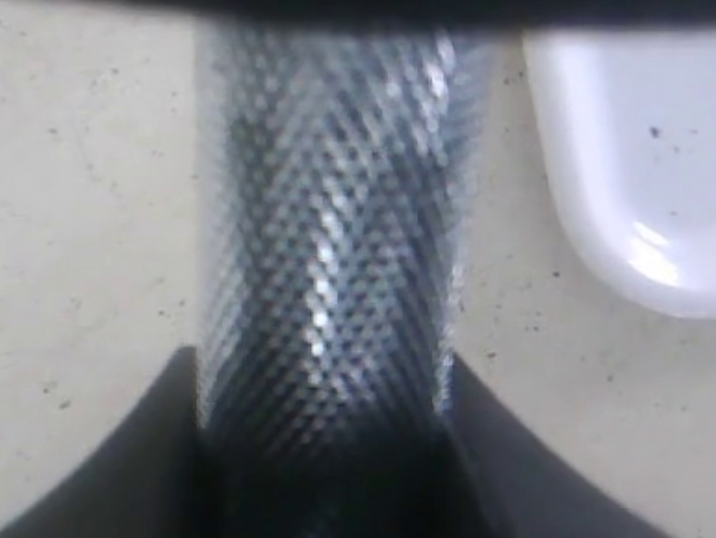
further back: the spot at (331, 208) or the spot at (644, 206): The spot at (644, 206)
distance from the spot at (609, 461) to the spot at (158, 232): 11.2 centimetres
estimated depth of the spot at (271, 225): 8.5 centimetres
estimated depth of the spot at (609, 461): 21.0 centimetres
